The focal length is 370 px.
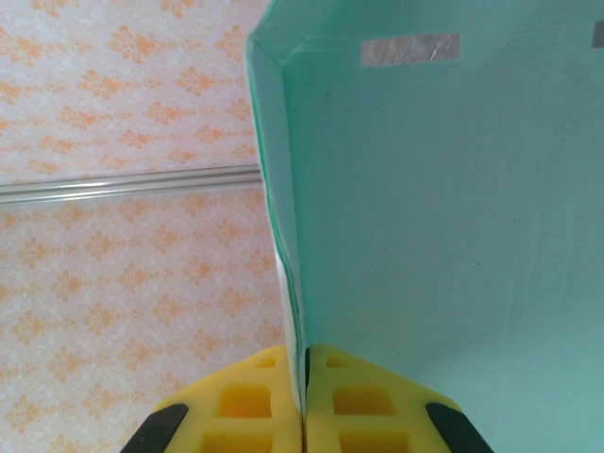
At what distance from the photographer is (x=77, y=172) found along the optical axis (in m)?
0.705

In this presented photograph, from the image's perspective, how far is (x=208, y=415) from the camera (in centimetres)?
6.0

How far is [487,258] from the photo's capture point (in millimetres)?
135

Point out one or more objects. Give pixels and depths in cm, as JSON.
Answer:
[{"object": "orange floral-patterned wall", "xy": [123, 132], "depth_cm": 60.0}, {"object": "horizontal aluminium rail", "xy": [123, 185], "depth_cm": 74.5}, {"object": "pale mint-green thin-card paper box", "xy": [444, 236], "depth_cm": 13.4}]

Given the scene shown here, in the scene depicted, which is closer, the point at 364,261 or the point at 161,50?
the point at 364,261

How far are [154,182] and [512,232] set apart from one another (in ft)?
2.411

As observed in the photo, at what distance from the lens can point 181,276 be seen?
72.6cm

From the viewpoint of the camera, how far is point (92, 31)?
1.333ft

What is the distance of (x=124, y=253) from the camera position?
72.5 cm

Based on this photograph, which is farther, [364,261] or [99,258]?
[99,258]

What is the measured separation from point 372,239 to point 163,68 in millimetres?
451

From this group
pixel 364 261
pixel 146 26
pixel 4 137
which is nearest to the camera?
pixel 364 261

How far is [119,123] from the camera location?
57.6 centimetres

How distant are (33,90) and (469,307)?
1.898 ft

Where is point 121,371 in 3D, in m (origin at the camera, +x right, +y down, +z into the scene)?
(-0.334, 0.268, 0.662)

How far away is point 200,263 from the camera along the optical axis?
2.422 feet

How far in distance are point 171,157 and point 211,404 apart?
2.294 feet

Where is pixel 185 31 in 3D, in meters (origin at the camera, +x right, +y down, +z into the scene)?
(-0.139, -0.222, 0.423)
